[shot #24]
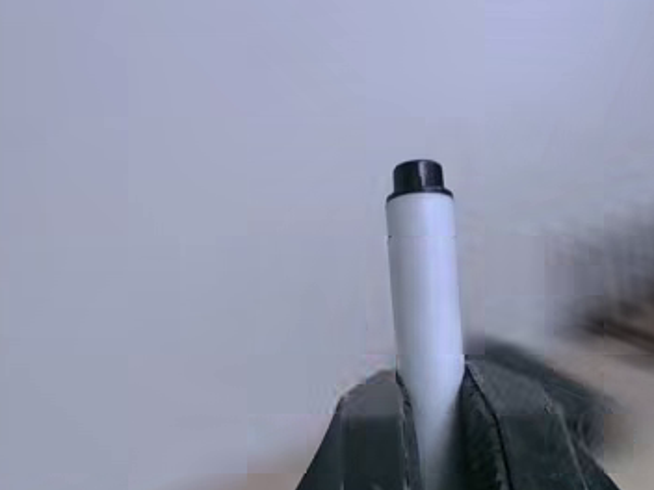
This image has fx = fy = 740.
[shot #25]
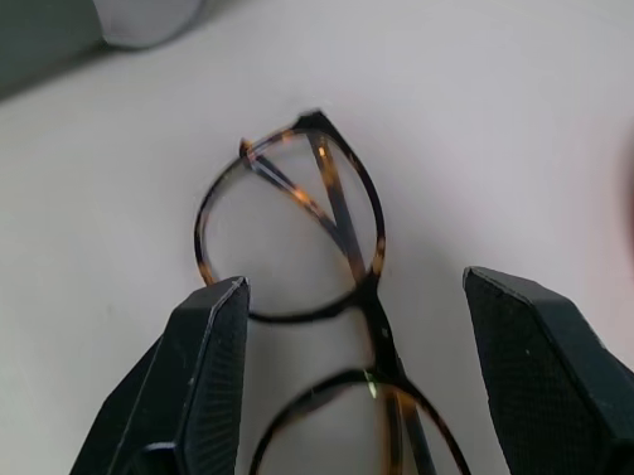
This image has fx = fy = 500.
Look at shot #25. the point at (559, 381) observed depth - 66 millimetres
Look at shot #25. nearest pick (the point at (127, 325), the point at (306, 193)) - the point at (127, 325)
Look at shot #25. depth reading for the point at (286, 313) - 129 millimetres
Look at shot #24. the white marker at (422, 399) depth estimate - 90 millimetres
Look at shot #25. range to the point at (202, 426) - 65 millimetres
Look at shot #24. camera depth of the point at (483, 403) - 80 millimetres
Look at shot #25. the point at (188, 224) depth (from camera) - 133 millimetres
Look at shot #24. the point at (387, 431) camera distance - 76 millimetres
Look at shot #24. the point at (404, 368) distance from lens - 93 millimetres
